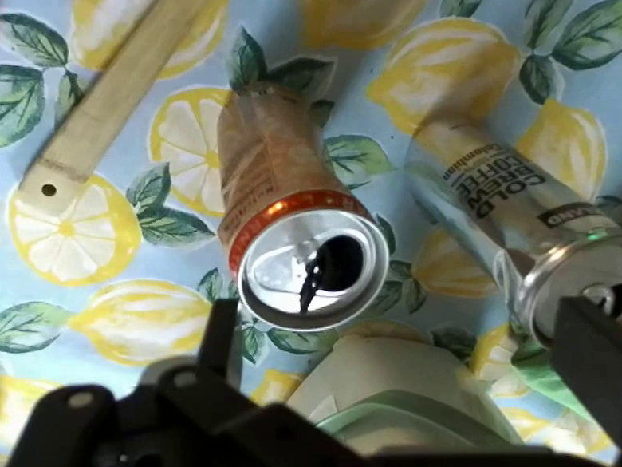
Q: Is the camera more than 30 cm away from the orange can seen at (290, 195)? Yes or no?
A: no
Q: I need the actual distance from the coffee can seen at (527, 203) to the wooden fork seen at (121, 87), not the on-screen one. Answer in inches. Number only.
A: 8
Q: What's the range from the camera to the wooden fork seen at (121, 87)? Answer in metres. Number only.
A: 0.30
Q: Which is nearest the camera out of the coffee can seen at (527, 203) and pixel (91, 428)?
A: pixel (91, 428)
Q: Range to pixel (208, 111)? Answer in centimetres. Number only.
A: 32
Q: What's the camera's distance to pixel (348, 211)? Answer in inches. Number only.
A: 8
